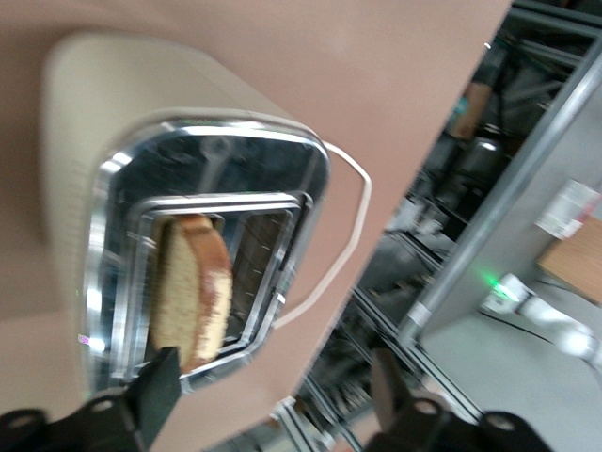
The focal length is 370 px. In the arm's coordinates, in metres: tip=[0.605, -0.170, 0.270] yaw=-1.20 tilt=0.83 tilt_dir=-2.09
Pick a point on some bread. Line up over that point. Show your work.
Bread: pixel (193, 287)
Spot straight below the gripper: (227, 286)
Offset right in the picture ≈ -0.015 m
Offset up in the picture ≈ -0.001 m
Picture right, in the arm's axes = (cos(yaw), sin(yaw)) = (cos(-1.20), sin(-1.20)) = (0.362, -0.932)
Picture up, in the arm's axes = (-sin(yaw), cos(yaw)) = (0.932, 0.362)
Move = offset right · picture right + offset up · picture up = -0.015 · (0.362, -0.932) + (-0.001) · (0.932, 0.362) = (-0.006, 0.014) m
New position = tip + move = (0.605, -0.170) + (-0.006, 0.014) = (0.599, -0.156) m
Length of the move = √((-0.006)² + 0.014²) = 0.015 m
Lined up before moving (within 0.02 m)? 0.015 < 0.02, so yes
